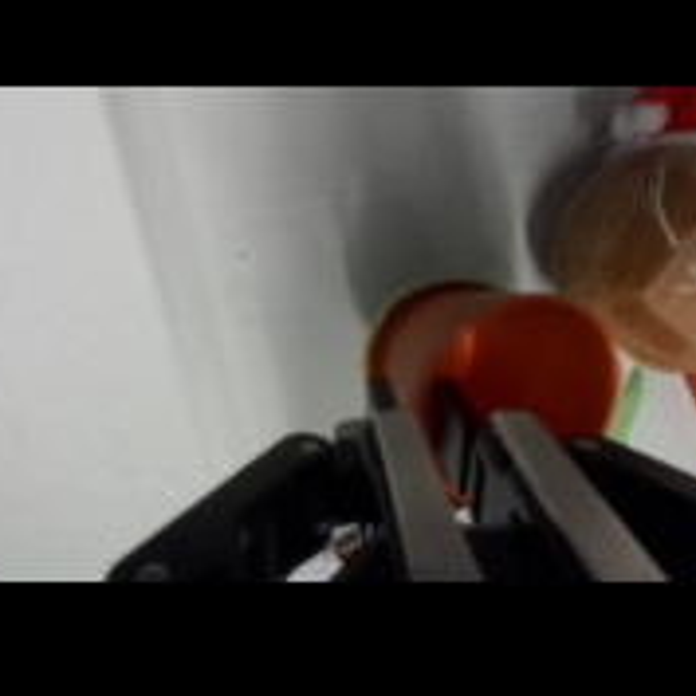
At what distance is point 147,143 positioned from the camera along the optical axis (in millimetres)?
265

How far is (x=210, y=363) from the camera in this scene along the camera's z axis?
0.987 ft

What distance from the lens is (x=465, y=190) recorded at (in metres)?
0.264

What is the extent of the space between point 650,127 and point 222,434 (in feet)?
0.930

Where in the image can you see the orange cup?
[517, 355]

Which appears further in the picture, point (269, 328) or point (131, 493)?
point (131, 493)

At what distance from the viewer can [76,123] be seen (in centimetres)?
26.4

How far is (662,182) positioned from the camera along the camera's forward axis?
7.90 inches

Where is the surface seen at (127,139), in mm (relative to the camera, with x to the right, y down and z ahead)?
(-127, -120, 265)

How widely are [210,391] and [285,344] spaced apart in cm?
6.0

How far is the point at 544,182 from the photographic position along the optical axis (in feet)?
0.855

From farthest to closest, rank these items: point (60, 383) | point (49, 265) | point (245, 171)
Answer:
point (60, 383) > point (49, 265) > point (245, 171)

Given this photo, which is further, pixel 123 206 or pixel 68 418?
pixel 68 418

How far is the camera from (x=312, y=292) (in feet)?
0.932

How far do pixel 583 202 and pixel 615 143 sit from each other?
0.061 metres

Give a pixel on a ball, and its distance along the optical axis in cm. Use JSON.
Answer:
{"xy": [666, 257], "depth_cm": 19.4}

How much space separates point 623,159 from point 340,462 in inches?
7.93

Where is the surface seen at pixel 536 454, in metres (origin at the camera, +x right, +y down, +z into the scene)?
(0.039, 0.022, 0.102)

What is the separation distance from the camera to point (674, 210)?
7.69 inches
